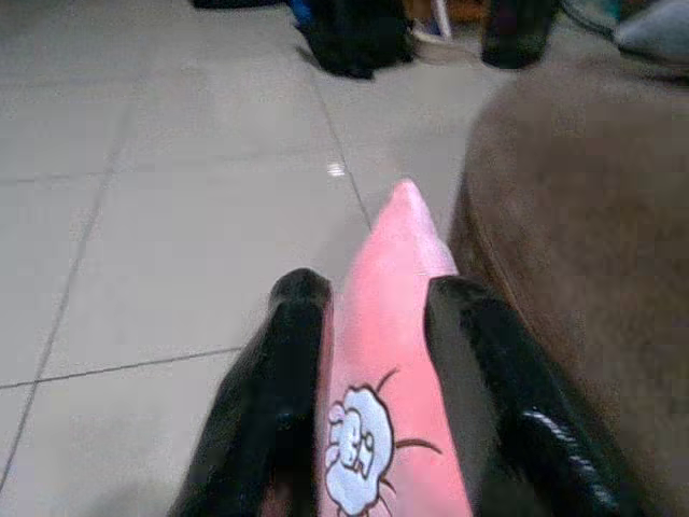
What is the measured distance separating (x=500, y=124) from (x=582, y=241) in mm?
182

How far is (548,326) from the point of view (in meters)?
0.251

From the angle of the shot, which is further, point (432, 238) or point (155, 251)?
point (155, 251)

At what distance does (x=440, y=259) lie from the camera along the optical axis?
265 mm

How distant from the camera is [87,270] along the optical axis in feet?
2.638

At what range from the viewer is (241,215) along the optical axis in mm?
900

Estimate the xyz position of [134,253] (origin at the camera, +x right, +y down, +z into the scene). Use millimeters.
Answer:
(-404, -3, 832)

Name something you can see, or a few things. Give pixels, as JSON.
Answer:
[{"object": "pink pillow", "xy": [392, 354]}]

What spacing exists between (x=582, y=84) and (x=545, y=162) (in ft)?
0.467

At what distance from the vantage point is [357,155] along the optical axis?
1.059 metres

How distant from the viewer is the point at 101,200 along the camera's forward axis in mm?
937

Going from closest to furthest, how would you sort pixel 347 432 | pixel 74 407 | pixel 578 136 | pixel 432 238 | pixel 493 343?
pixel 493 343, pixel 347 432, pixel 432 238, pixel 578 136, pixel 74 407

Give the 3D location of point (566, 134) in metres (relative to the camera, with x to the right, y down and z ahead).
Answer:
(0.177, -0.097, 0.349)

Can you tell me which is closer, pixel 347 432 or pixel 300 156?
pixel 347 432

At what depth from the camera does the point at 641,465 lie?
0.648 feet

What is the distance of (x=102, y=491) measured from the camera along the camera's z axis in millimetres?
547

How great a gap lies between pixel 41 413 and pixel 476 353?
0.744 meters

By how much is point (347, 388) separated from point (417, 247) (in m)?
0.096
